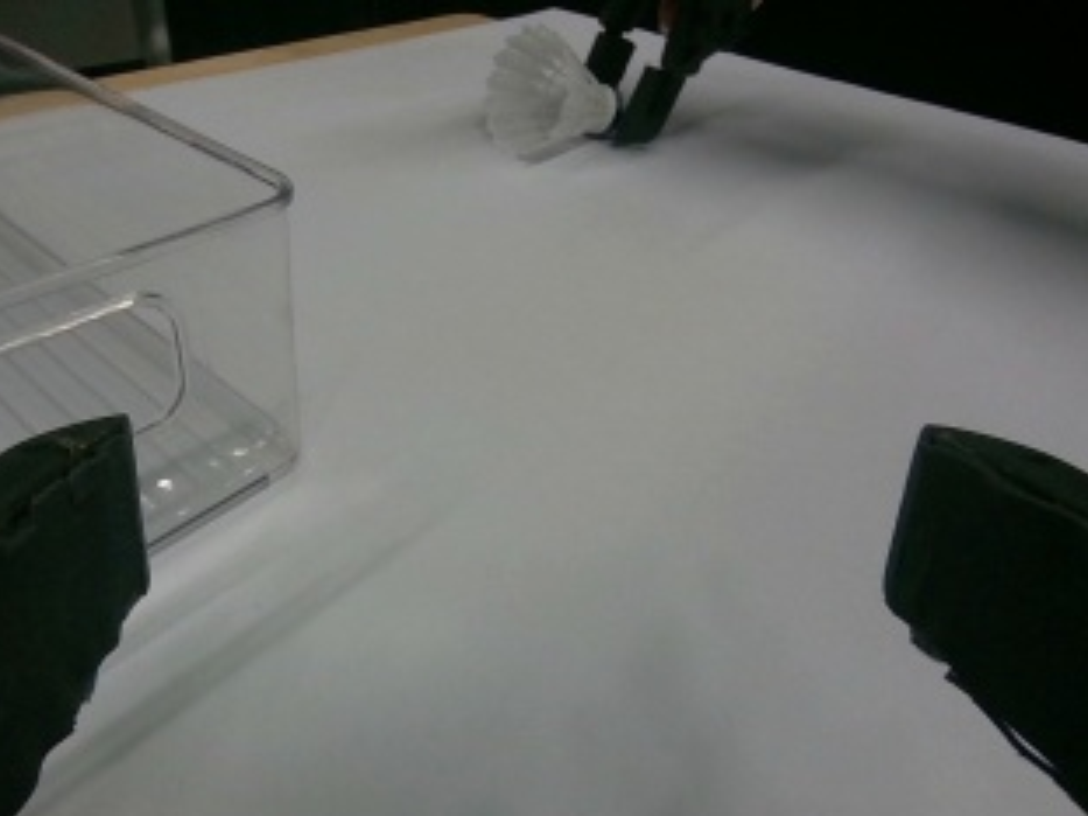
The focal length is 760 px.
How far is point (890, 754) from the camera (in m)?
0.156
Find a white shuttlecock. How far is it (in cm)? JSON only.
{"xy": [550, 106], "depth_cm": 39.8}
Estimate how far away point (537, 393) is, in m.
0.242
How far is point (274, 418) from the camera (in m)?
0.191
